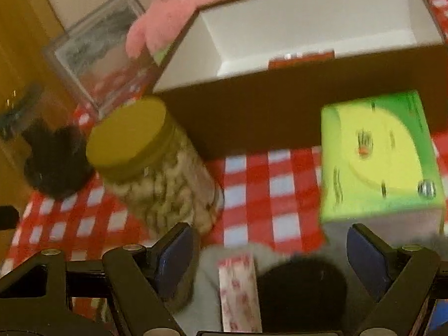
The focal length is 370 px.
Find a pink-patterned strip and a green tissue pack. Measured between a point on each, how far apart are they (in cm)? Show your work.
Pink-patterned strip: at (238, 290), depth ≈ 27.2 cm
Green tissue pack: at (379, 166), depth ≈ 28.3 cm
Gap in the image plane ≈ 14.7 cm
Depth gap = 28.3 − 27.2 = 1.1 cm
Total distance = √(gap in the image plane² + depth gap²) = √(14.7² + 1.1²) = 14.7 cm
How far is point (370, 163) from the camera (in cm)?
28.9
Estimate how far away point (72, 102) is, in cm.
71.2
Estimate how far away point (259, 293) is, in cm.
26.6
